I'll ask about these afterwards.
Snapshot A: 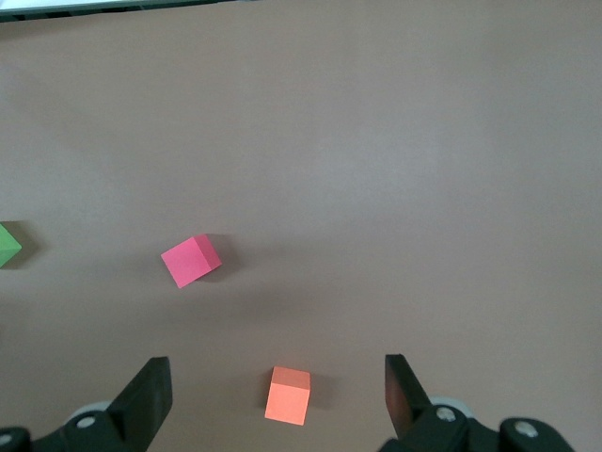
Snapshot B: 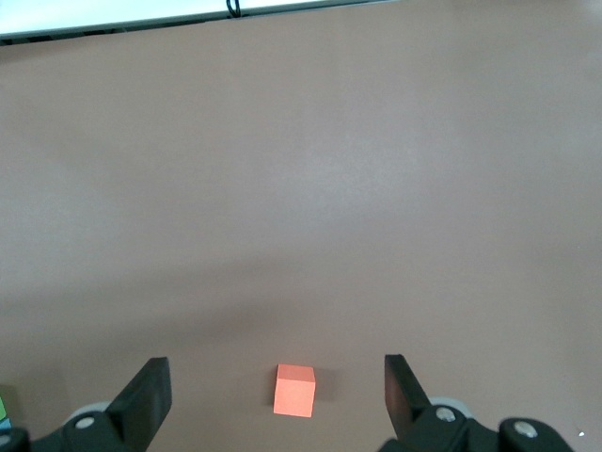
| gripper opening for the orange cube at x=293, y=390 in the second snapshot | 2.6 inches |
